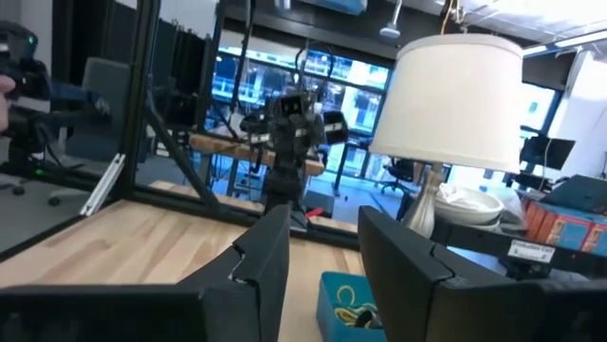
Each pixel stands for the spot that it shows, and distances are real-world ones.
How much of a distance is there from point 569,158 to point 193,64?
460.1 cm

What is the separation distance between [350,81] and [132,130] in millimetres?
4444

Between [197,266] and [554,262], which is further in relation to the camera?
[554,262]

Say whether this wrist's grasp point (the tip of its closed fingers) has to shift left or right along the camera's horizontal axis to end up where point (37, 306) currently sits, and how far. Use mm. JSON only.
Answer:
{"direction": "left", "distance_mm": 41}

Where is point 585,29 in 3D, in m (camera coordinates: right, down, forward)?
(3.564, -1.743, 3.847)

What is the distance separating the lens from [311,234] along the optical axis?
2.429 feet

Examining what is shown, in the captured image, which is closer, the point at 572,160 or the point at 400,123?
the point at 400,123

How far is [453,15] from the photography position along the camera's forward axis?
428.8 cm

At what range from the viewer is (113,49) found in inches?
130.05

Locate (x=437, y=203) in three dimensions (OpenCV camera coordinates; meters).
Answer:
(0.567, 0.143, 1.283)

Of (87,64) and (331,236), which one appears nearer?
(331,236)

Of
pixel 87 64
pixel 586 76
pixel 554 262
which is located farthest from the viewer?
pixel 586 76

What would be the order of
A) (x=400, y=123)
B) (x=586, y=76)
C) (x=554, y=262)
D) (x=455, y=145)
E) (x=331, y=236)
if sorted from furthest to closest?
(x=586, y=76) → (x=554, y=262) → (x=331, y=236) → (x=400, y=123) → (x=455, y=145)

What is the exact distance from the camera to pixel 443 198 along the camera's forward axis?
1304 millimetres

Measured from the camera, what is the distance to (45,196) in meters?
2.380

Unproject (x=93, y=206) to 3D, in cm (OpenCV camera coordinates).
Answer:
(-42.3, 7.6, 62.4)

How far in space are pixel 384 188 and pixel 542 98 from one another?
8.797ft

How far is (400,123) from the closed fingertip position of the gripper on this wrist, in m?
0.445

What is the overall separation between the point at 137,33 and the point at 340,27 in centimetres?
441.2

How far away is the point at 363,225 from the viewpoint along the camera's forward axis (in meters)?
0.101

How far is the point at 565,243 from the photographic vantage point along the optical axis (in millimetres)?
1250

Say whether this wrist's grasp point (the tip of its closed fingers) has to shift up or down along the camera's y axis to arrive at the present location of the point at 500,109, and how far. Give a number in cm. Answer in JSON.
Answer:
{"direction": "up", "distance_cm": 10.9}

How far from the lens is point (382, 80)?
15.715 ft

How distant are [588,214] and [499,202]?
0.392 metres

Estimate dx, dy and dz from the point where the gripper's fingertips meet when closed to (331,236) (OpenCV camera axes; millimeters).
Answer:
(63, 144, 647)

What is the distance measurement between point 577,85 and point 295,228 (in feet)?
16.962

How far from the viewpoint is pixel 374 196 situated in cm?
462.7
